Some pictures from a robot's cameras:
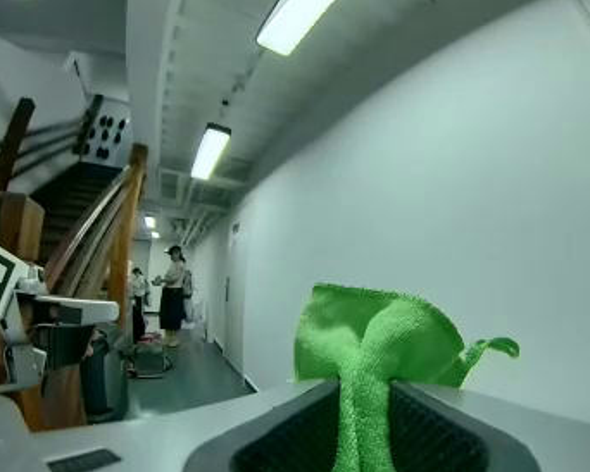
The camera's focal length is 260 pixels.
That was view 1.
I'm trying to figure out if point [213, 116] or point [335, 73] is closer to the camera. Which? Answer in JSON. {"value": "point [335, 73]"}
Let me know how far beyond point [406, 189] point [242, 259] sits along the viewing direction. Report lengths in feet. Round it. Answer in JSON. {"value_ft": 7}
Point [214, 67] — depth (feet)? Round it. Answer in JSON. {"value_ft": 6}
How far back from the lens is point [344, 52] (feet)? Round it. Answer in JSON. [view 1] {"value_ft": 5}
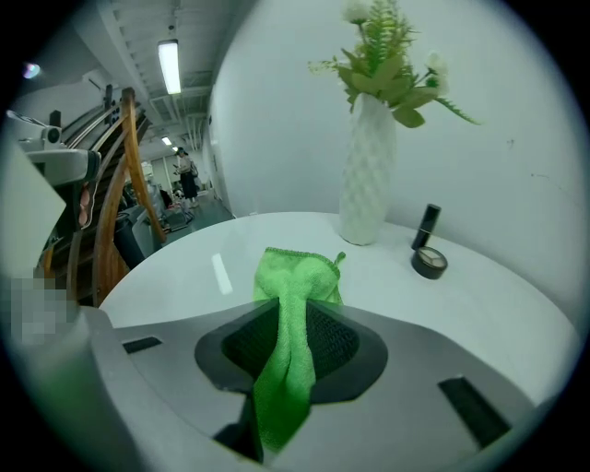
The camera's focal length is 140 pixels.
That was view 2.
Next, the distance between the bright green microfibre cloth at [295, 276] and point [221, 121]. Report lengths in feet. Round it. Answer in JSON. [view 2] {"value_ft": 7}
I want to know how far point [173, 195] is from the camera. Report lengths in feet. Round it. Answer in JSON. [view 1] {"value_ft": 14}
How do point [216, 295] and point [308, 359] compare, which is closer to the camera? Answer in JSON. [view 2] {"value": "point [308, 359]"}
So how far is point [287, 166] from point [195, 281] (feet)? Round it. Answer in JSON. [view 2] {"value_ft": 2}
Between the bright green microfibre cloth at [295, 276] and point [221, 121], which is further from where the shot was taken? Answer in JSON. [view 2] {"value": "point [221, 121]"}
